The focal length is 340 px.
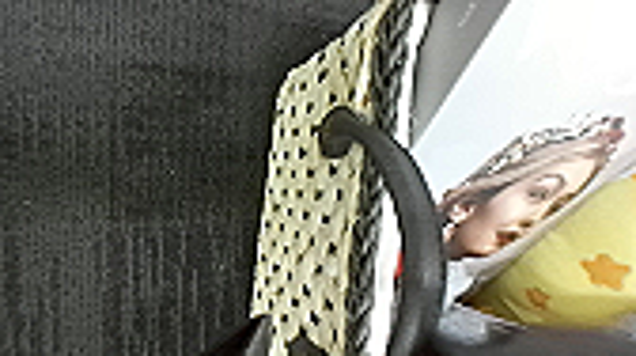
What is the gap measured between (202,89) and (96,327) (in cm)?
20.3

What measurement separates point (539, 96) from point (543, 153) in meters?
0.04

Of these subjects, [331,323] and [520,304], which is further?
[520,304]

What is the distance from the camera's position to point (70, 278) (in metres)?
0.25

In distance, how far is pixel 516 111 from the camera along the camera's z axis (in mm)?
166

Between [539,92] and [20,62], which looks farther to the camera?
[20,62]

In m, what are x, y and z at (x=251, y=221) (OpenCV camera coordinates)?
(-0.055, 0.030, 0.303)

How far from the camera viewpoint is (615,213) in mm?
230

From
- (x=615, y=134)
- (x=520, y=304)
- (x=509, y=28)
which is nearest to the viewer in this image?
(x=509, y=28)

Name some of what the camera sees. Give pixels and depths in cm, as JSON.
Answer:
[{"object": "magazine", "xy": [516, 191], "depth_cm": 21.1}]

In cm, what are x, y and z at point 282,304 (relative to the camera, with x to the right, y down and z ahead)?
(-2.2, 8.3, 24.1)

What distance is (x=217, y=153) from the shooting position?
289mm

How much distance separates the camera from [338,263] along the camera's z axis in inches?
7.05

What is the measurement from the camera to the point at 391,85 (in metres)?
0.16

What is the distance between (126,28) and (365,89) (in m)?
0.20

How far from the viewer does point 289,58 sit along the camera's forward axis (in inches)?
12.36

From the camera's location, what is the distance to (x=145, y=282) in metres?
0.27

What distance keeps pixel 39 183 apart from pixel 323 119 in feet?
0.68
